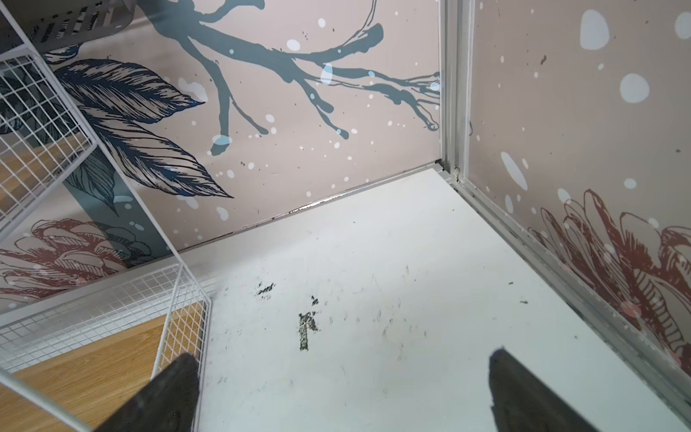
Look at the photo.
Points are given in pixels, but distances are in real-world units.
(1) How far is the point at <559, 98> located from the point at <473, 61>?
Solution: 0.168 m
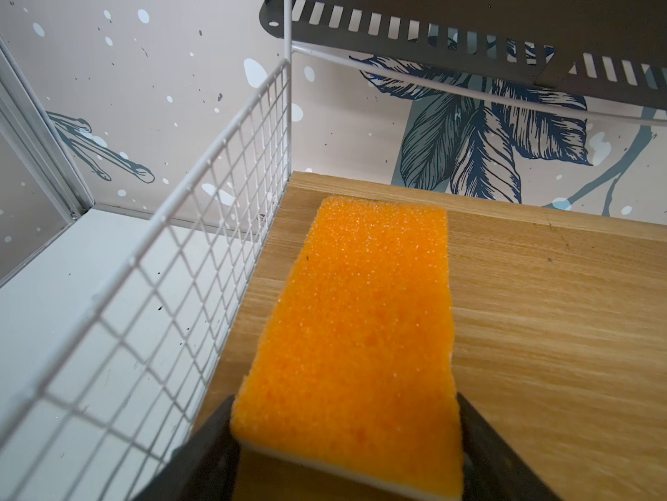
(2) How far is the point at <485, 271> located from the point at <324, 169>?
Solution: 0.315 m
